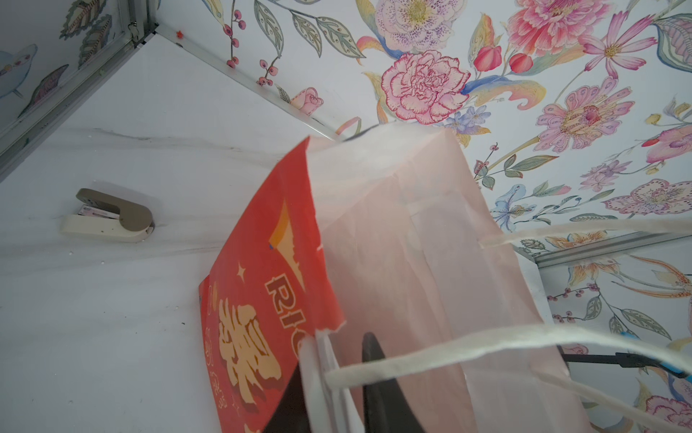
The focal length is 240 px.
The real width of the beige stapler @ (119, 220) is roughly 4.0 cm.
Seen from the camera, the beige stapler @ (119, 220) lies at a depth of 23.6 cm.
